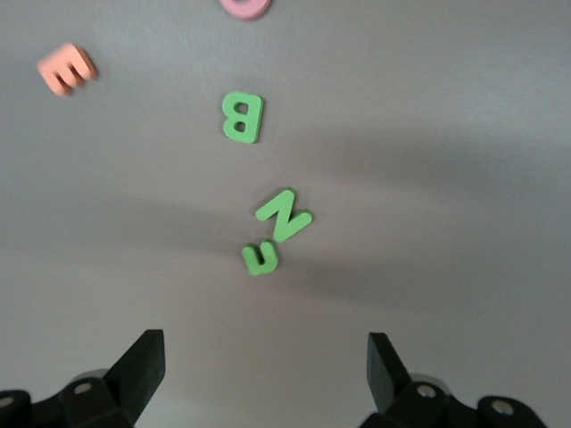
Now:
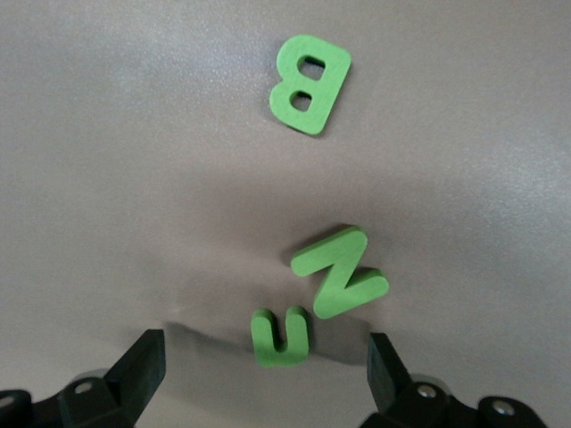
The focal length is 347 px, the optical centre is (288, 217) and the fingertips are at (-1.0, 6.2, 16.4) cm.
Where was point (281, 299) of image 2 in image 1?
[257, 235]
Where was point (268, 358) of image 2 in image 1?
[256, 269]
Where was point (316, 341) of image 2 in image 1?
[282, 255]
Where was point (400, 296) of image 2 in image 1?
[322, 222]
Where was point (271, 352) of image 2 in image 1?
[258, 266]
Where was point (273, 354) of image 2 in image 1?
[259, 267]
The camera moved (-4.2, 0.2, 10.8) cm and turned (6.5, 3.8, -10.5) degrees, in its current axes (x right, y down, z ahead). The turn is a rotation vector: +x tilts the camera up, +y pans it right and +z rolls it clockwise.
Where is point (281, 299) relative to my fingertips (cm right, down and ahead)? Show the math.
In image 1: (257, 235)
Lens distortion: small
With the camera's turn undone = (257, 235) rotated by (-6.5, -3.8, 10.5) degrees = (227, 267)
Shift in x = 227 − 281 = -54 px
Pixels from centre = 227 − 288 = -61 px
Depth = (focal length × move right − pixels from centre × move ahead) ÷ shift = (347 × (-4.2) − (-61) × 10.8) ÷ (-54) = (-1457.4 − (-658.8)) ÷ (-54) = -798.6 ÷ (-54) = 14.8 cm
Right of the camera = (x − centre x) × depth ÷ focal length = (281 − 288) × 14.8 ÷ 347 = -0.3 cm
Down from the camera = (y − centre y) × depth ÷ focal length = (299 − 217) × 14.8 ÷ 347 = 3.5 cm
From the fingertips = (right, down, depth) − fingertips = (-0.3, 3.5, 14.8) − (-1.0, 6.2, 16.4) = (0.7, -2.7, -1.6) cm
Between the fingers? no
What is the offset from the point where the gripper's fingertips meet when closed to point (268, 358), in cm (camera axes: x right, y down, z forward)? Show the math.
In image 1: (256, 269)
Lens distortion: small
With the camera's turn undone = (256, 269) rotated by (-6.5, -3.8, 10.5) degrees = (219, 301)
Shift in y = 301 − 358 = -57 px
Pixels from centre = 301 − 217 = 84 px
Depth = (focal length × move down − pixels from centre × move ahead) ÷ shift = (347 × 0.2 − 84 × 10.8) ÷ (-57) = (69.4 − 907.2) ÷ (-57) = -837.8 ÷ (-57) = 14.7 cm
Right of the camera = (x − centre x) × depth ÷ focal length = (268 − 288) × 14.7 ÷ 347 = -0.8 cm
Down from the camera = (y − centre y) × depth ÷ focal length = (358 − 217) × 14.7 ÷ 347 = 6.0 cm
From the fingertips = (right, down, depth) − fingertips = (-0.8, 6.0, 14.7) − (-1.0, 6.2, 16.4) = (0.2, -0.2, -1.7) cm
Between the fingers? yes
